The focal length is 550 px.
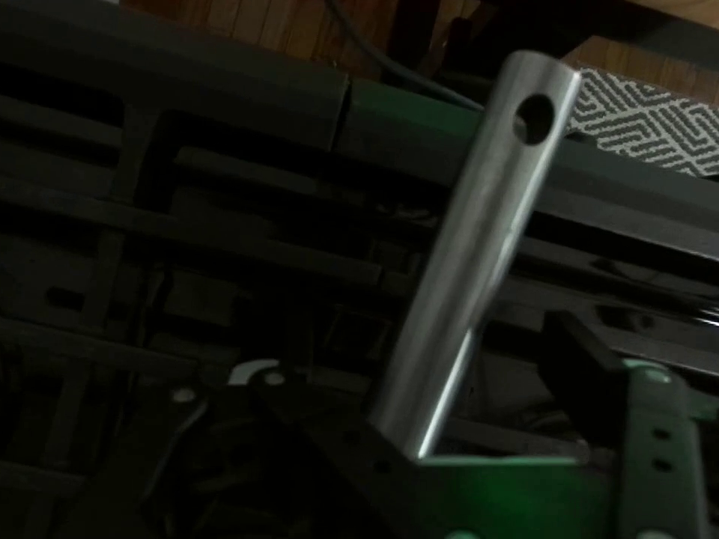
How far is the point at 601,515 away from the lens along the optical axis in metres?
0.086

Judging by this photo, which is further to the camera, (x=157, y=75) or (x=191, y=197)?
(x=191, y=197)

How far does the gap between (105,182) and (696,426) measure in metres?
0.230

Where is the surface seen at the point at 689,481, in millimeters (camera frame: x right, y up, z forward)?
(49, -32, 86)

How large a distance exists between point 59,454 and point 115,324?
5.2 cm

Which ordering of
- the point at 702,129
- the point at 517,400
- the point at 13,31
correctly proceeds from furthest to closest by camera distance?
the point at 702,129 > the point at 517,400 > the point at 13,31

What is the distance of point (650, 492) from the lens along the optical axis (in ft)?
0.266

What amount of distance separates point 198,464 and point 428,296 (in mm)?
78

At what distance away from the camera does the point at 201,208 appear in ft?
0.822

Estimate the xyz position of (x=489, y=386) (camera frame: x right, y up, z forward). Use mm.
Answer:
(67, -61, 288)

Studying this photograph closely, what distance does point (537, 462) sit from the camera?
10.0cm

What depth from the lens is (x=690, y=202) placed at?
25.4 centimetres

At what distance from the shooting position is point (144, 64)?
203 mm

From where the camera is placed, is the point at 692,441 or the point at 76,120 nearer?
the point at 692,441

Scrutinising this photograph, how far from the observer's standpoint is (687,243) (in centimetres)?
25.3

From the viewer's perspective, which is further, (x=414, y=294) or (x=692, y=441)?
(x=414, y=294)

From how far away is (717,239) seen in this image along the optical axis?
0.840 feet

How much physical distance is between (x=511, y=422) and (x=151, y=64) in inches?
9.36

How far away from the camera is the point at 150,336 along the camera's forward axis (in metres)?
0.257

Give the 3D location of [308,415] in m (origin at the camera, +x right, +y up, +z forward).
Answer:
(-0.010, -0.027, 0.100)

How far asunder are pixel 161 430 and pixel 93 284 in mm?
123

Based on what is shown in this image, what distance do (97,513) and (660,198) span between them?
0.251m

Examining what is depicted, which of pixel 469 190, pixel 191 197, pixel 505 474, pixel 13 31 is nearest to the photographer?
pixel 505 474
